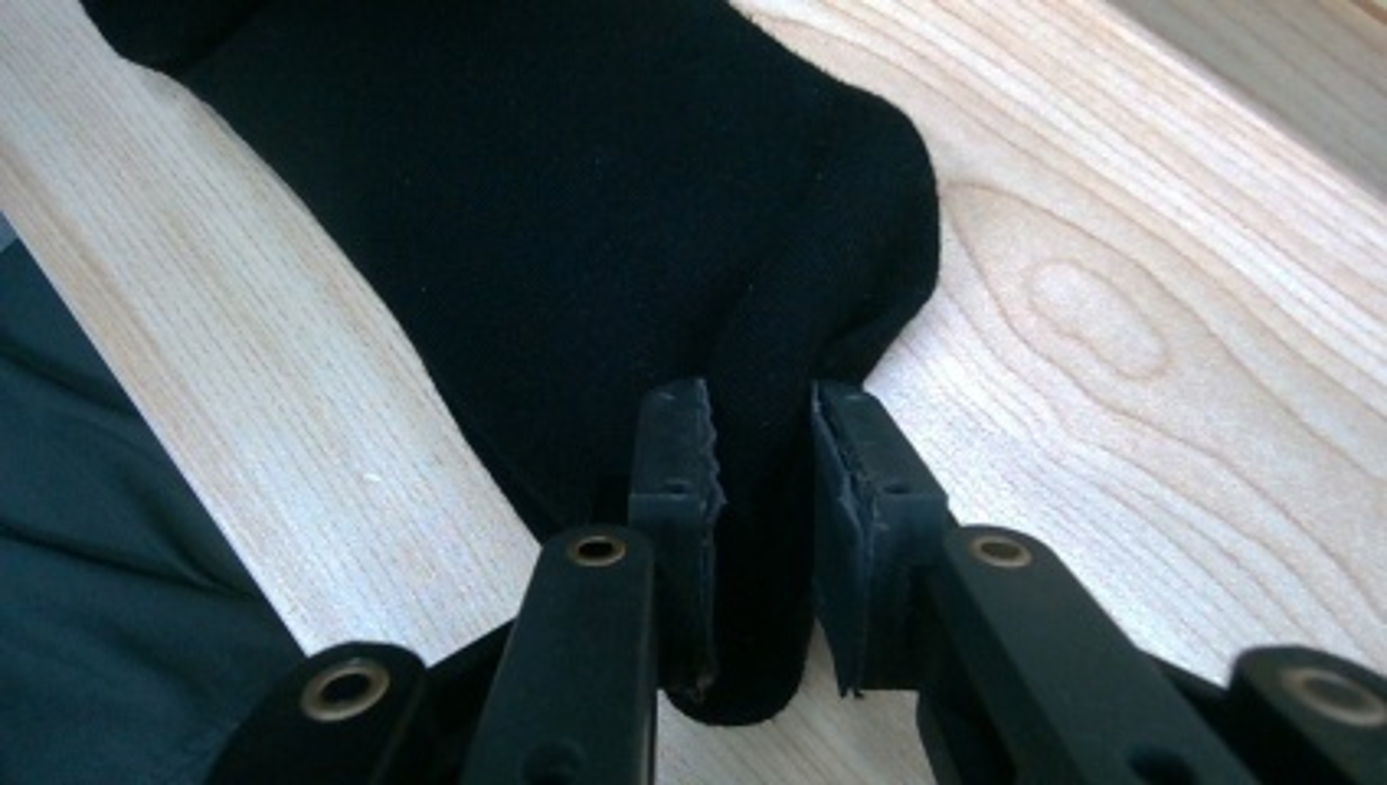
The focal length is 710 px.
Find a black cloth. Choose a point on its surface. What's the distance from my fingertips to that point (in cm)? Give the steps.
Where the fingertips would meet: pixel (748, 433), depth: about 11.2 cm
Black cloth: pixel (623, 204), depth: about 10.1 cm
Ahead = object depth - fingertip depth = 10.1 - 11.2 = -1.1 cm
Right of the fingertips: about -1.9 cm
Down from the fingertips: about -3.3 cm
Distance = sqrt(ahead^2 + right^2 + down^2) = sqrt((-1.1)^2 + (-1.9)^2 + (-3.3)^2) = 4.0 cm
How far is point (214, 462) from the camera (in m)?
0.13
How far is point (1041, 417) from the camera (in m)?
0.11
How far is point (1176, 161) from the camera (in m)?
0.12
